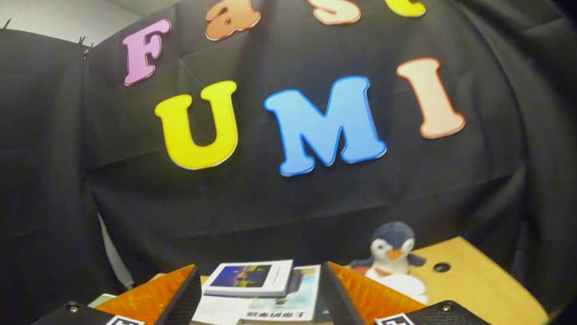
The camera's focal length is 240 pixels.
<question>Give me the range from the camera to the spot at (113, 150). Reply in plain English.</question>
<answer>From the lens, the spot at (113, 150) is about 900 millimetres away.</answer>
<question>Give me the range from the camera to the spot at (167, 11). Reply in plain English.</question>
<answer>From the lens, the spot at (167, 11) is about 872 millimetres away.</answer>
<question>Give me the range from the camera to the spot at (182, 56). Reply in plain English.</question>
<answer>From the lens, the spot at (182, 56) is about 847 millimetres away.</answer>
<question>Give me the range from the camera to the spot at (337, 178). Reply in plain English.</question>
<answer>From the lens, the spot at (337, 178) is about 757 millimetres away.</answer>
<question>Give me the range from the camera to the spot at (274, 323). Reply in plain English.</question>
<answer>From the lens, the spot at (274, 323) is about 406 millimetres away.</answer>
